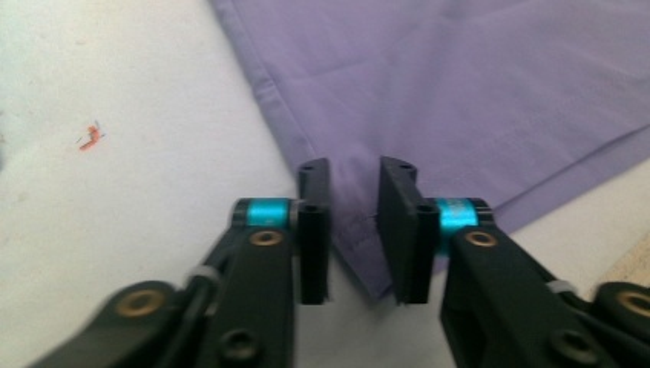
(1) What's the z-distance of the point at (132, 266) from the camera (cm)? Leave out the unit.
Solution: 10.8
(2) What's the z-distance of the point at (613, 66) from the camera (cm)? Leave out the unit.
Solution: 14.2
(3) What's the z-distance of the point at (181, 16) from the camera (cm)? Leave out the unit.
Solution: 16.3
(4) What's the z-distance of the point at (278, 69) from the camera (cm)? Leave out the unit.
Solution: 14.1
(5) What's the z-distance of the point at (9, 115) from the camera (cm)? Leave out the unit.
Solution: 13.6
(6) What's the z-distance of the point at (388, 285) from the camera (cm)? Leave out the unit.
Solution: 9.4
